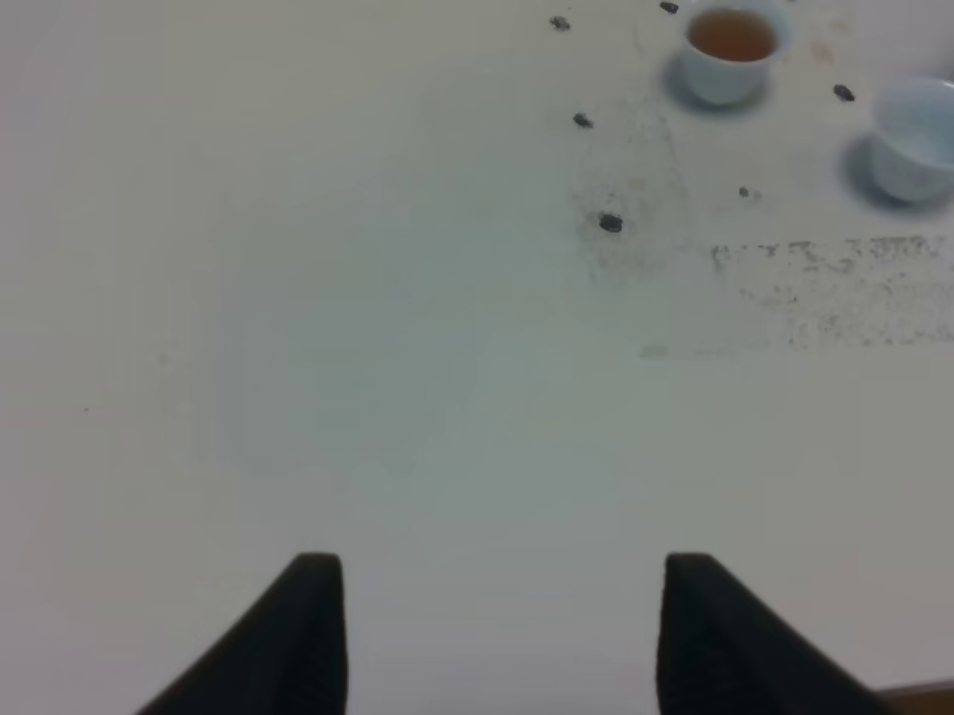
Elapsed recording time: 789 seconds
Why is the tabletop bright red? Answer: The tabletop is not bright red; it is a pale greyish white.
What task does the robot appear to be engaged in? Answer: Possibly serving or handling tea
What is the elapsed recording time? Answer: 789 seconds
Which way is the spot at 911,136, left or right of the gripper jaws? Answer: Right
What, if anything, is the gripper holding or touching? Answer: Nothing
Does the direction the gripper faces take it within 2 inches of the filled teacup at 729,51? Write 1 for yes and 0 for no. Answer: 0
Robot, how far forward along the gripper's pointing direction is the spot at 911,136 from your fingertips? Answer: 13.7 inches
